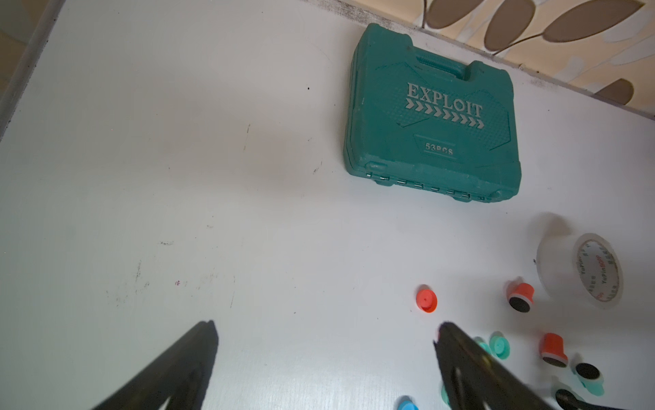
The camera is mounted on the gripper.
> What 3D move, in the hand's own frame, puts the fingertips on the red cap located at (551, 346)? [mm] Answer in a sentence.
Measured from the fingertips in the gripper frame, the red cap located at (551, 346) lies 313 mm to the right, 220 mm down and 137 mm forward.
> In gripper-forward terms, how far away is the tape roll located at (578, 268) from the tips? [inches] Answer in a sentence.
Only counting the approach direction, the tape roll located at (578, 268) is forward of the fingertip plane by 7.1 in.
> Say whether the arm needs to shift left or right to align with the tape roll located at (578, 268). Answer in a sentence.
Relative to the end effector, the tape roll located at (578, 268) falls on the right.
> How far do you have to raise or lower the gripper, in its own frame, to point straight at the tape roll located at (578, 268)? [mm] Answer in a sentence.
The up/down move of the end effector in its own frame that lines it up with the tape roll located at (578, 268) is 128 mm down.
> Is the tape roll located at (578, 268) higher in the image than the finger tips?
Yes.
